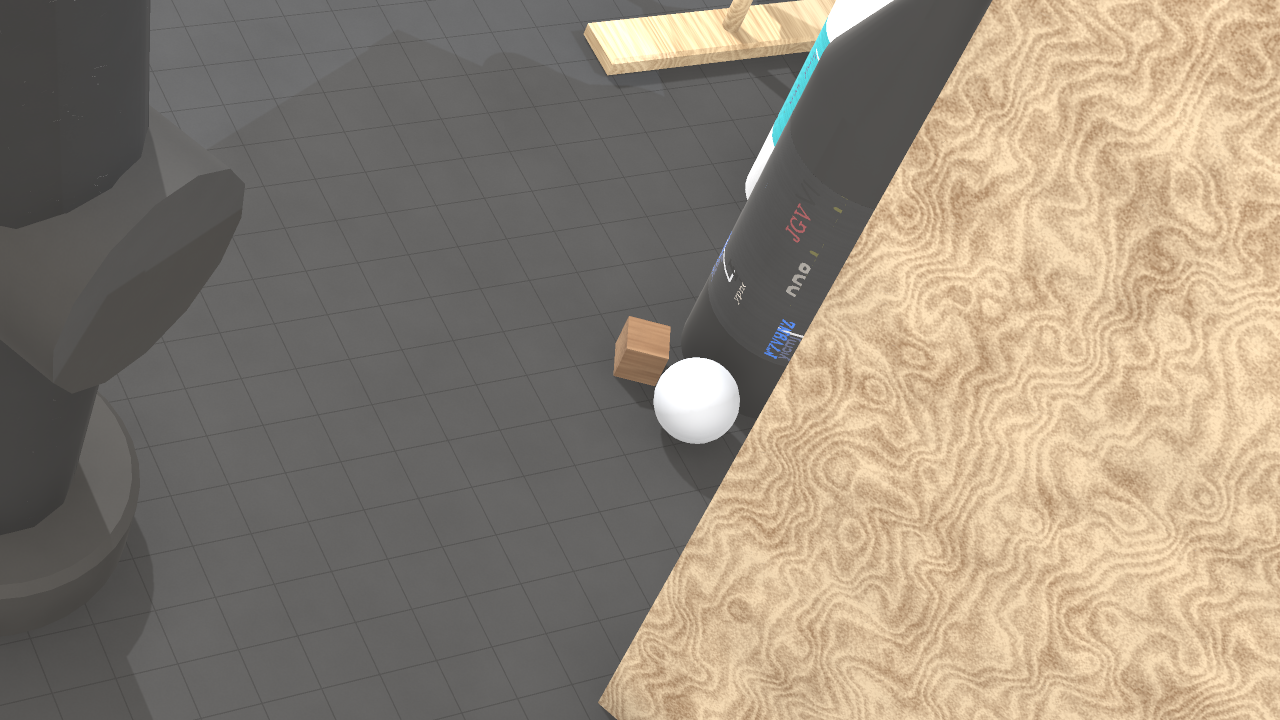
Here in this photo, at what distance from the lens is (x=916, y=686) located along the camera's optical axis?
40.51 inches

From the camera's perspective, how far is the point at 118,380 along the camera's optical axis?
1.18 meters

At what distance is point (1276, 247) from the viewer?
835mm

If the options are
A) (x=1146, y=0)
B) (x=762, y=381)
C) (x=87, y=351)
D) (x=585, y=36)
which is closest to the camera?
(x=1146, y=0)

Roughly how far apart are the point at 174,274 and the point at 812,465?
0.24 m

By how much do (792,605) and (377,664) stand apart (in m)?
0.19

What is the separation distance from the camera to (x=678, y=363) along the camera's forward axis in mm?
1248

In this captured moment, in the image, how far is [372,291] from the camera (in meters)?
1.26

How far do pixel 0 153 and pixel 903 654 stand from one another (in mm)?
382

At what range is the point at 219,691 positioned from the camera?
1.10m

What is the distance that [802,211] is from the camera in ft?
3.91

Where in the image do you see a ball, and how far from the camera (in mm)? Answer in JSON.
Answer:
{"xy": [696, 400], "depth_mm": 1233}

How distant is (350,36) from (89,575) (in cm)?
38.3

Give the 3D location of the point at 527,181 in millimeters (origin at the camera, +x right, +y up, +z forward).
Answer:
(-55, 88, 1338)

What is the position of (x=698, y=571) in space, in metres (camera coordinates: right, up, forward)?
(0.023, -0.083, 1.072)

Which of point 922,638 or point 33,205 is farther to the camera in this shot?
point 922,638

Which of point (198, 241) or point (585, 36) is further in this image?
point (585, 36)

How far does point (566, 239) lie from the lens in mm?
1321
